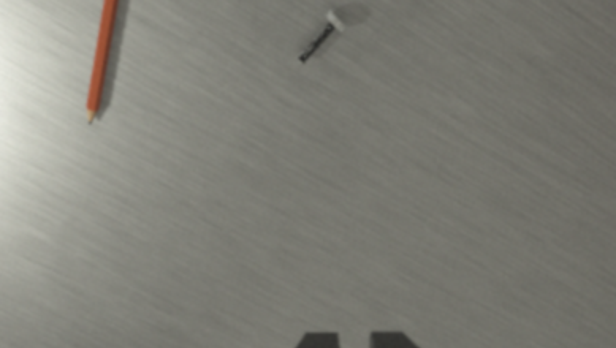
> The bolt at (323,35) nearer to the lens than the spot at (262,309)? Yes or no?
Yes.
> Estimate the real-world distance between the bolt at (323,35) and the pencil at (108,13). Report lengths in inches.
approx 4.4 inches
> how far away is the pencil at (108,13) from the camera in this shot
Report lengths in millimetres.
It's roughly 382 millimetres from the lens.
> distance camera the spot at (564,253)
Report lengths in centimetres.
It's roughly 44.1 centimetres from the lens.
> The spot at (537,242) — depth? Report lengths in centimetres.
43.8 centimetres from the camera.
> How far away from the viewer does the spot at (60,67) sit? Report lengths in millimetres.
399 millimetres.
